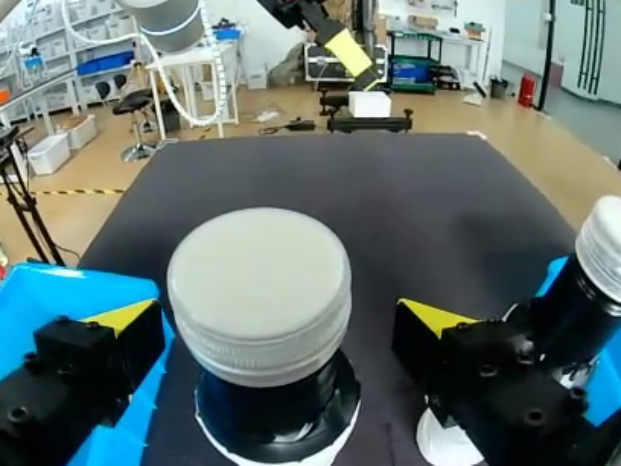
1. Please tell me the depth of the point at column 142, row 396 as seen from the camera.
roughly 186 mm
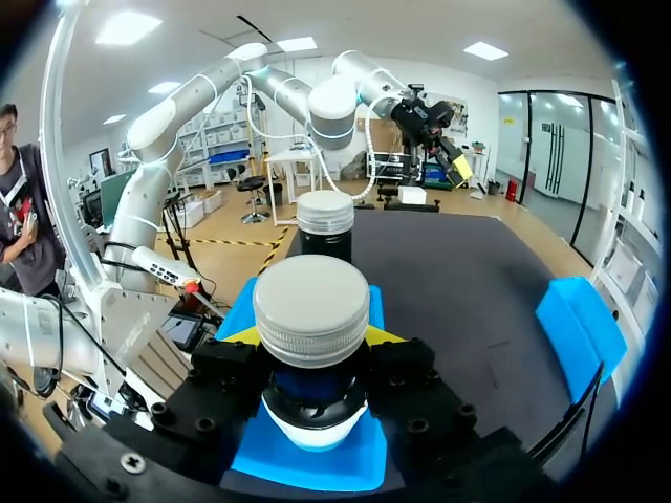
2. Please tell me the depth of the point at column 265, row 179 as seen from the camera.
roughly 2544 mm
